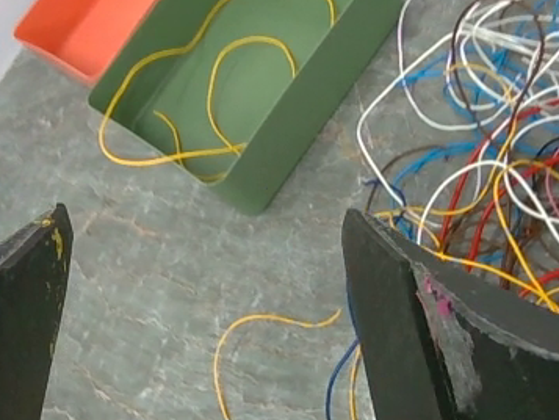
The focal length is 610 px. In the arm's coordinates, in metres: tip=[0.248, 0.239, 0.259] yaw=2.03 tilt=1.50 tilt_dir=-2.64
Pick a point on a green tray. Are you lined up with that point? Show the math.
Green tray: at (328, 93)
Spot straight below the gripper: (453, 408)
Offset right in the image ≈ -0.032 m
Offset up in the image ≈ 0.208 m
Image right, in the arm's axes = (cos(yaw), sin(yaw)) = (cos(2.03), sin(2.03)) = (-0.443, 0.896)
Image up, in the arm's axes = (-sin(yaw), cos(yaw)) = (-0.896, -0.443)
Move = offset right * image right + offset up * image up = -0.032 * (-0.443, 0.896) + 0.208 * (-0.896, -0.443) = (-0.172, -0.121) m
Goal = tip + move = (0.248, 0.239) + (-0.172, -0.121) = (0.076, 0.118) m
Length of the move = sqrt((-0.172)^2 + (-0.121)^2) = 0.210 m
Lined up (within 0.02 m)? 0.210 >= 0.02, so no
